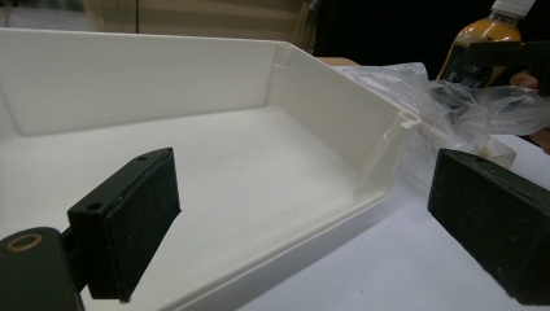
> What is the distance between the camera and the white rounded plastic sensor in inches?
No white rounded plastic sensor in view, so I can't say.
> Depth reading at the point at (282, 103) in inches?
The depth is 14.2 in.
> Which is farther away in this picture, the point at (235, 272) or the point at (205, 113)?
The point at (205, 113).
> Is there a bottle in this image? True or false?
true
